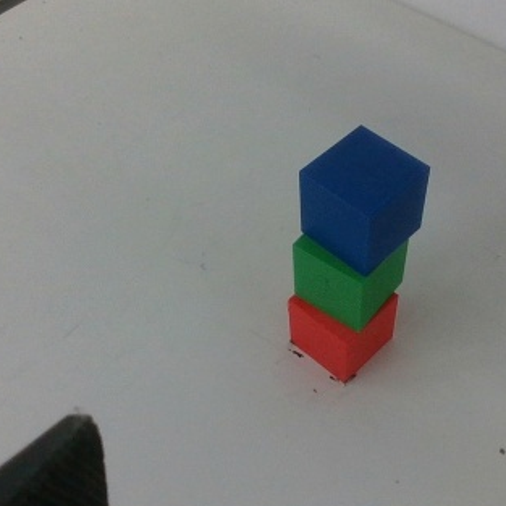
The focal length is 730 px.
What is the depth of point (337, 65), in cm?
65.4
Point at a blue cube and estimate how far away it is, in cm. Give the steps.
Position in the image: (364, 180)
Edge pixels: (313, 161), (413, 233)
Size in the image = sqrt((413 - 313)**2 + (233 - 161)**2) = 123 px
True size ~ 6.8 cm
Depth = focal length * true size / size in the image = 730 * 6.8 / 123 = 40.4 cm
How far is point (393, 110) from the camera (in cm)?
62.0
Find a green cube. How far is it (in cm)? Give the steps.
Position in the image: (346, 293)
Edge pixels: (295, 280), (395, 288)
Size in the image = sqrt((395 - 295)**2 + (288 - 280)**2) = 100 px
True size ~ 6.0 cm
Depth = focal length * true size / size in the image = 730 * 6.0 / 100 = 43.8 cm
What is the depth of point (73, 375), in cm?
48.7
